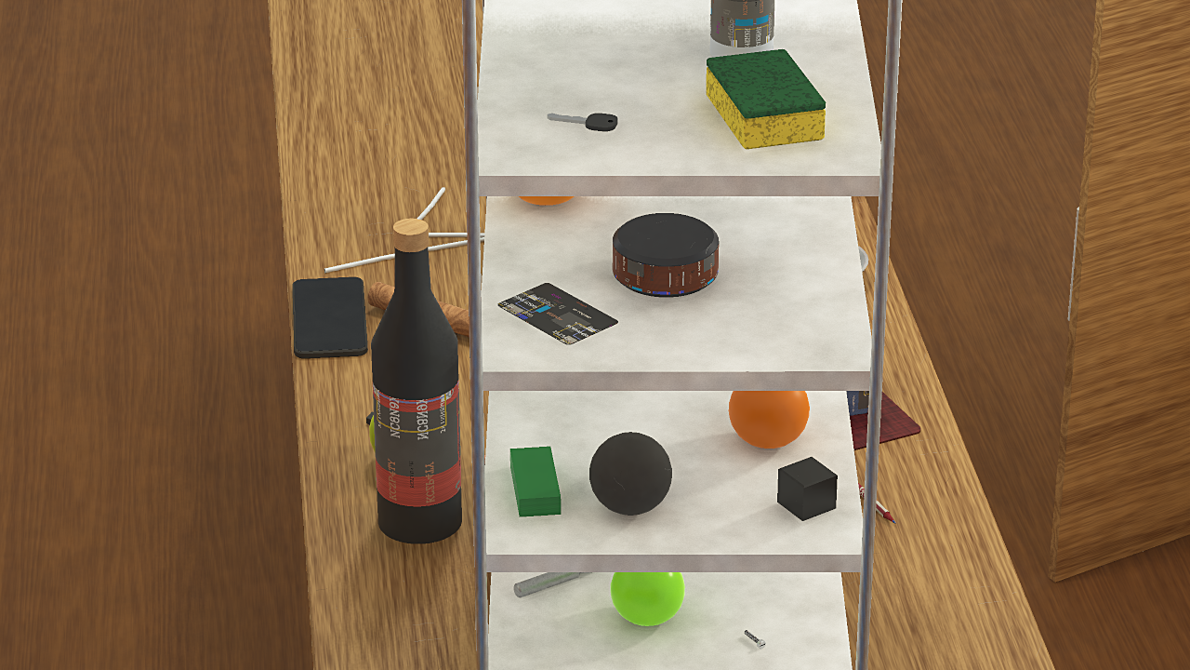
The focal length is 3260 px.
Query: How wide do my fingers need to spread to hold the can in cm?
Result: 8 centimetres
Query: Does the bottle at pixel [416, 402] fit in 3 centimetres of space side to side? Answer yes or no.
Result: No
